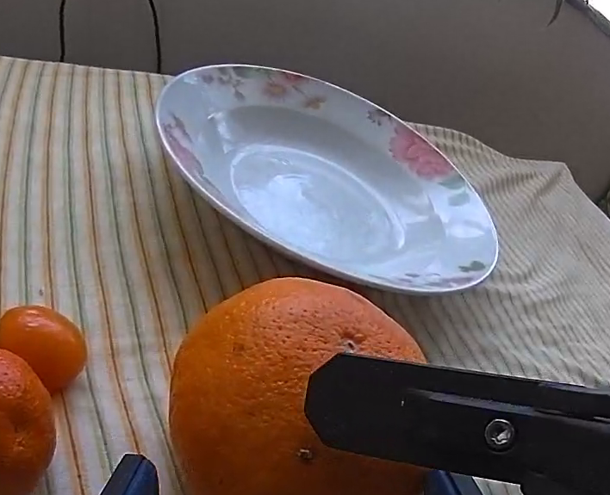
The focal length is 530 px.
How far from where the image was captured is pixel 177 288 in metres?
0.19

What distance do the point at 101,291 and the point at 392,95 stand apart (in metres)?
0.49

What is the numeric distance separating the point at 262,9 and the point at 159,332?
15.51 inches

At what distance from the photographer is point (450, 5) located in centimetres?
52.0

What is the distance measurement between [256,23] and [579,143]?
53.2 cm

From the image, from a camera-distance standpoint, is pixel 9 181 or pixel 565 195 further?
pixel 565 195

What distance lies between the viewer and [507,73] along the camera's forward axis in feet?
1.99

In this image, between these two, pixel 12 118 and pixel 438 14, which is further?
pixel 438 14

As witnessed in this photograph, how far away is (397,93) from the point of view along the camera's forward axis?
0.59 m

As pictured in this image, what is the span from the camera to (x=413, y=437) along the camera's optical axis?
0.275 feet

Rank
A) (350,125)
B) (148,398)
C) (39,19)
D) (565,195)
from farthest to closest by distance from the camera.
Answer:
(565,195), (39,19), (350,125), (148,398)

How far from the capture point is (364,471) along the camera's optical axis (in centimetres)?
10.7

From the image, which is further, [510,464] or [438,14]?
[438,14]

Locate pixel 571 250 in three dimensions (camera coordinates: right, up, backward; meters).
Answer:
(0.212, 0.004, -0.386)

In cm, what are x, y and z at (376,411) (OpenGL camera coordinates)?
(1.3, -2.9, -9.1)

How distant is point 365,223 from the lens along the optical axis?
0.27m

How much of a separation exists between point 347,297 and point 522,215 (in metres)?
0.30

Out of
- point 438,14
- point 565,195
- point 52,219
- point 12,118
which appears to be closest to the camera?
point 52,219

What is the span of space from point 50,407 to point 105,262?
83mm

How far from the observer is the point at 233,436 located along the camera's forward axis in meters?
0.10

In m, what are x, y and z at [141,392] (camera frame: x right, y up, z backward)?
(-0.050, -0.044, -0.153)

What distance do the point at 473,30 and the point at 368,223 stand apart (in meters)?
0.41

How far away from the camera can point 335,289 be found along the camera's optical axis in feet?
0.45
